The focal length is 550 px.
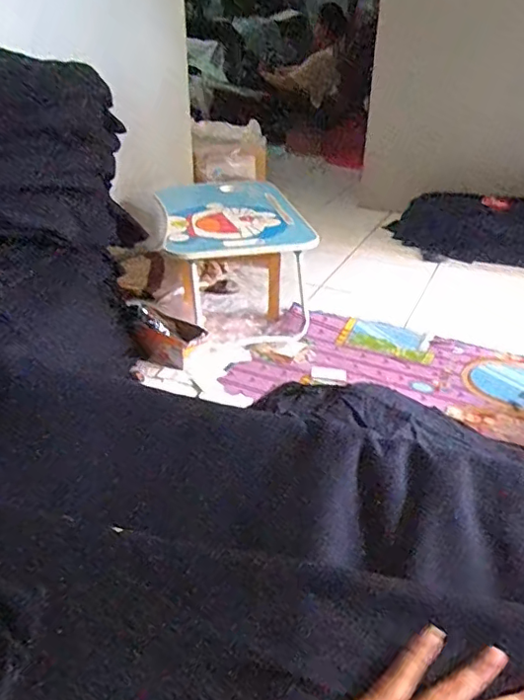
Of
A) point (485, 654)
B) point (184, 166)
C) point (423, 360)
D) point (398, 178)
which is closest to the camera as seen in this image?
point (485, 654)

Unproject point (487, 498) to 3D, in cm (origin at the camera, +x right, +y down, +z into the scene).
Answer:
(20.1, 13.1, 49.4)

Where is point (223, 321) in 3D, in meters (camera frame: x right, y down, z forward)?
(-0.106, -0.079, 1.522)

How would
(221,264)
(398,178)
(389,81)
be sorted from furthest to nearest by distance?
(398,178)
(389,81)
(221,264)

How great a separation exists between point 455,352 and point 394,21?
5.064 ft

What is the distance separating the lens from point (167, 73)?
1693 mm

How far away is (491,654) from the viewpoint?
1.253 ft

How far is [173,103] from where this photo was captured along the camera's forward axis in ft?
5.934

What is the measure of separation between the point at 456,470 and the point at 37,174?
877mm

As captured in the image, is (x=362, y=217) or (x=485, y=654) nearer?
(x=485, y=654)

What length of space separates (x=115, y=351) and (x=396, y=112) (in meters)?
1.822

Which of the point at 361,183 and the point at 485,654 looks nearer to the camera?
the point at 485,654

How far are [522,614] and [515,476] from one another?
14.0 centimetres

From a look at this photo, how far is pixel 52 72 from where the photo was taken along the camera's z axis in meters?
1.018

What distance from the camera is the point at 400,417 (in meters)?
1.030

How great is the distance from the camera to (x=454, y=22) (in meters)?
2.261

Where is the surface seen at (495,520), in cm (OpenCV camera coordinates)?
(19.9, 14.5, 47.4)

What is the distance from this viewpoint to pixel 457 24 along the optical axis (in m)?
2.267

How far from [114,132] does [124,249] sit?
0.252 m

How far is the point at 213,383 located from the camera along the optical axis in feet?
4.287

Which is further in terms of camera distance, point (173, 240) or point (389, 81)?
point (389, 81)

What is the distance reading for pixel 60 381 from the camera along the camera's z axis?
4.448 feet

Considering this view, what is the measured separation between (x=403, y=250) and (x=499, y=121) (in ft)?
3.363
